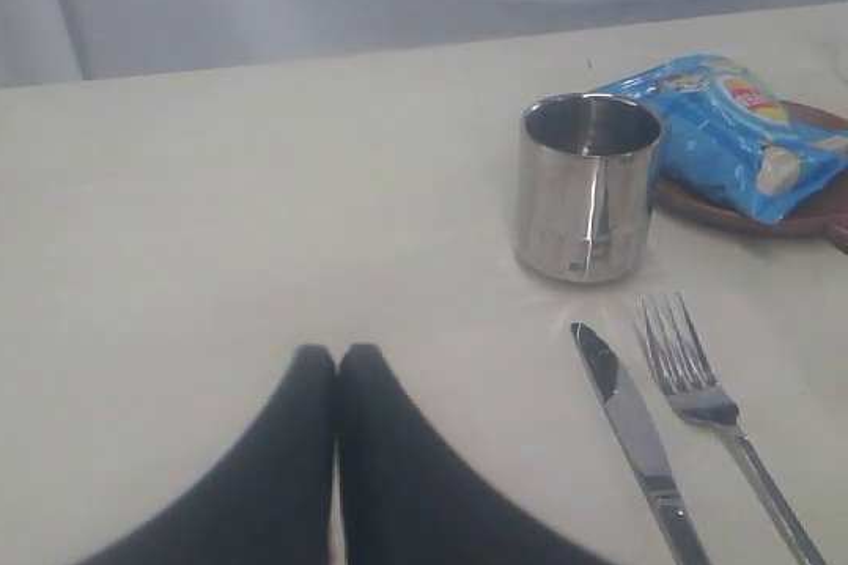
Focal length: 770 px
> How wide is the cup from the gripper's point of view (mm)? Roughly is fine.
64 millimetres.
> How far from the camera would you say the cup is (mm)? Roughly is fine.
367 millimetres.
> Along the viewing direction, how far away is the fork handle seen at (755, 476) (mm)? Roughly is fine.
305 millimetres.
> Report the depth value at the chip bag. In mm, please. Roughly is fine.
416 millimetres.
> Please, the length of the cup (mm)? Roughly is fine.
101 millimetres.
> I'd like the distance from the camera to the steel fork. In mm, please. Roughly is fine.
351 millimetres.
